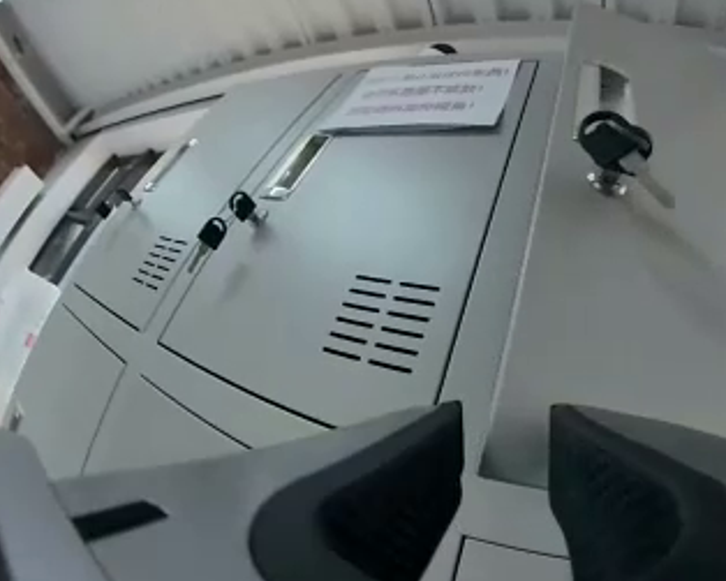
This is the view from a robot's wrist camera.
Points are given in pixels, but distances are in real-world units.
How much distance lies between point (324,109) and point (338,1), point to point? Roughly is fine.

147 centimeters

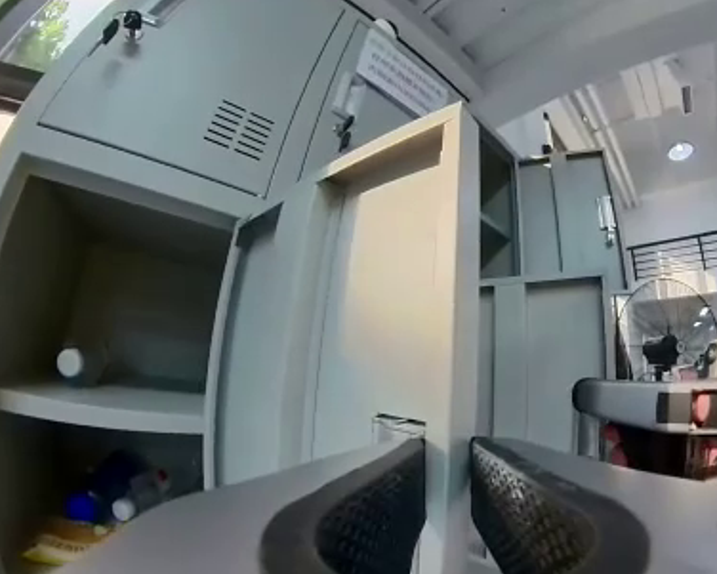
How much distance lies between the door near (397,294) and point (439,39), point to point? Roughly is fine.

171 centimeters

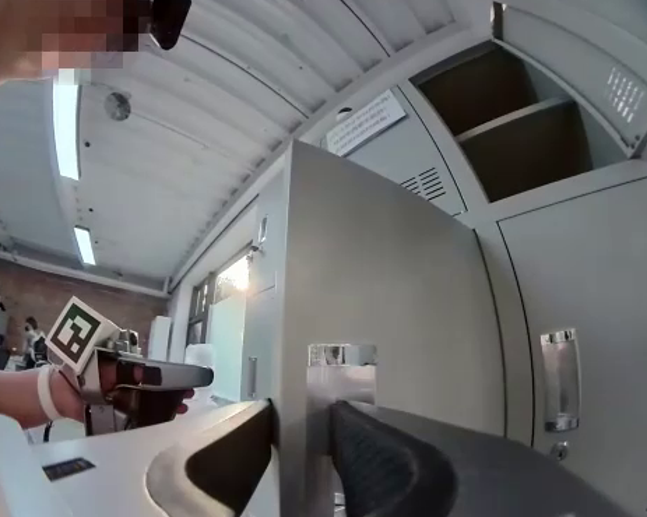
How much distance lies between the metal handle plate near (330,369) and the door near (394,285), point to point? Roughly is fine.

6 centimeters

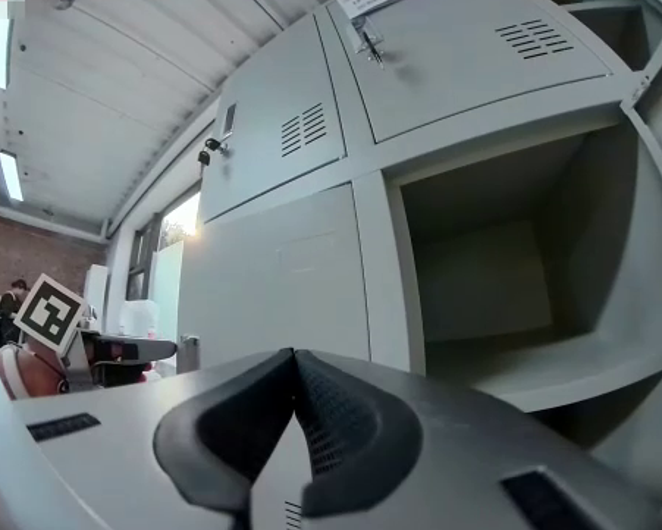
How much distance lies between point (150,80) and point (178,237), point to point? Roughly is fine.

158 centimeters

